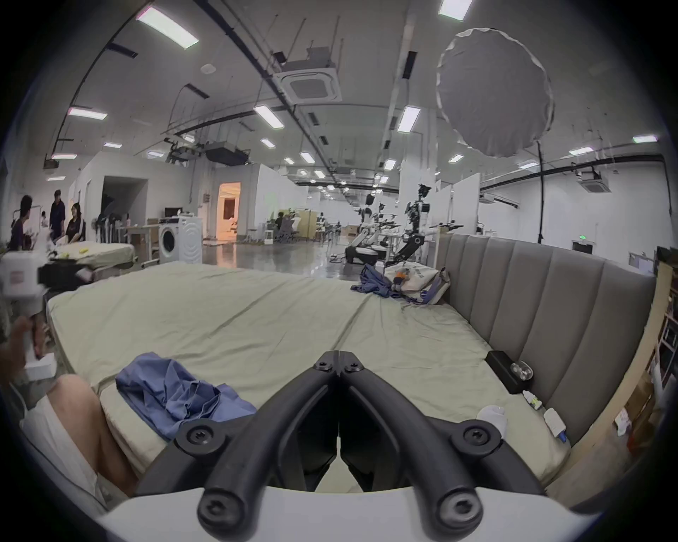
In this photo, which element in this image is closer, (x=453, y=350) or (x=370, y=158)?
(x=453, y=350)

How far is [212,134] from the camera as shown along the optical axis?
5472 millimetres

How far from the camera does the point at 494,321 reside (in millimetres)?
516

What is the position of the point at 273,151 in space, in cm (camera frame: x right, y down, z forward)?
(-262.5, -485.5, 692.5)

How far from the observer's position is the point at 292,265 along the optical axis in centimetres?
396.1

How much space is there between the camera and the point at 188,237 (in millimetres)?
2596

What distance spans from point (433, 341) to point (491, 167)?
9.19 metres

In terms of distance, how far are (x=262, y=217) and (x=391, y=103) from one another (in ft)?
19.07

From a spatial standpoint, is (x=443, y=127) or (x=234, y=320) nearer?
(x=234, y=320)

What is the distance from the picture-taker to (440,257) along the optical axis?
103.3 centimetres

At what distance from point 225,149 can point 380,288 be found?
7371 mm

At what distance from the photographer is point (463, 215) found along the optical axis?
2.58 m

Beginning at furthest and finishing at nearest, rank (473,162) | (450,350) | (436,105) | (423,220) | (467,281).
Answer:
(473,162)
(436,105)
(423,220)
(467,281)
(450,350)

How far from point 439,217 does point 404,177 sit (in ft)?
9.30

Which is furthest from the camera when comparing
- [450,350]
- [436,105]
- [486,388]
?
[436,105]

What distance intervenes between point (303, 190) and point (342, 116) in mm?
3394

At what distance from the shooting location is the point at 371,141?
6760 millimetres

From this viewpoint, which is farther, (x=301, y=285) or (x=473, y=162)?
(x=473, y=162)

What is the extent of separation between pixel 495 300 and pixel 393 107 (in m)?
5.72

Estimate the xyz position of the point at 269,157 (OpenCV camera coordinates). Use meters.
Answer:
(-2.828, -4.688, 7.099)

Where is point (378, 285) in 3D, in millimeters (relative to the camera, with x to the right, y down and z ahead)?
(206, 73, 1035)

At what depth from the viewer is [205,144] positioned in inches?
214.42

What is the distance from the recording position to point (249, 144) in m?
6.28
